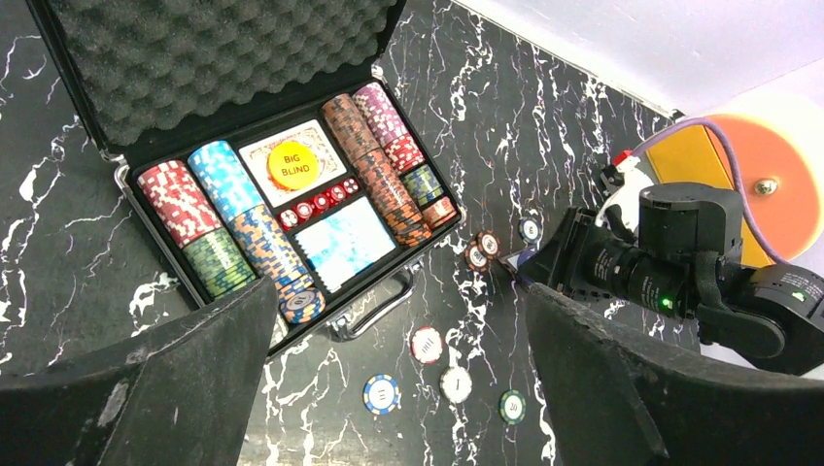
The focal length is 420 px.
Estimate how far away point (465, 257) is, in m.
0.531
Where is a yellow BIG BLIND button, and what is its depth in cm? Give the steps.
Location: (292, 160)
Endpoints: (274, 147), (310, 183)
Apparent size = sqrt((310 - 274)^2 + (183 - 147)^2) = 51 px
Actual size ≈ 4.8 cm
Distance = focal length * actual size / apparent size = 420 * 4.8 / 51 = 39.5 cm
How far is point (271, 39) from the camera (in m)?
0.356
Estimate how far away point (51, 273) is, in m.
0.332
